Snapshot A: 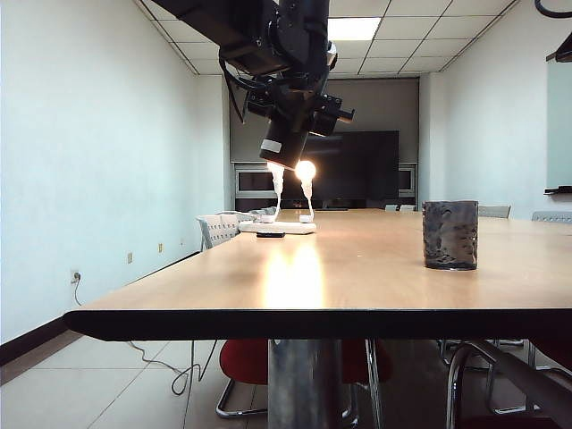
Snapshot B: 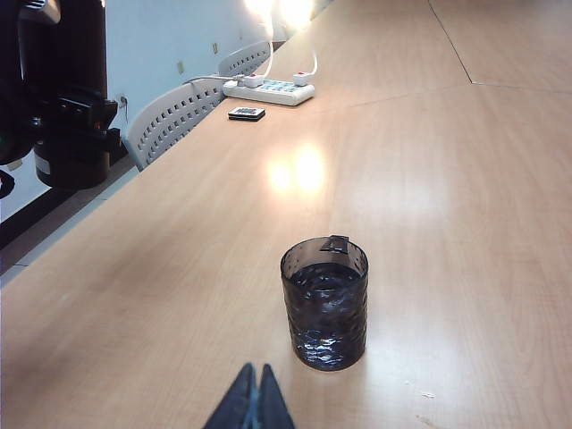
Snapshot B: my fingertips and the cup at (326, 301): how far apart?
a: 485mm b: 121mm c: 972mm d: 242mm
d: 242mm

